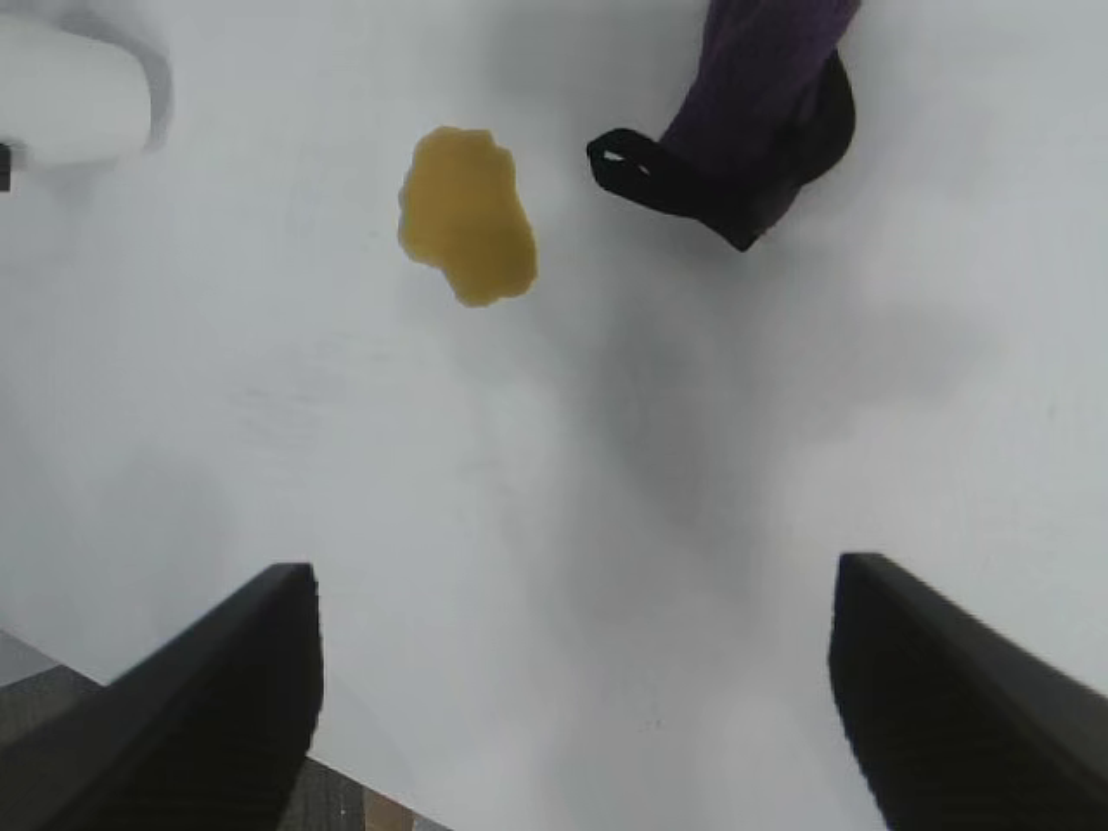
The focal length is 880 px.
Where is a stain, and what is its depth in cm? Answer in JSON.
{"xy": [463, 217], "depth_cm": 34.4}
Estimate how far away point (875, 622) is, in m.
0.11
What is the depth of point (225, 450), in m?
0.44
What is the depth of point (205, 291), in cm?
43.6
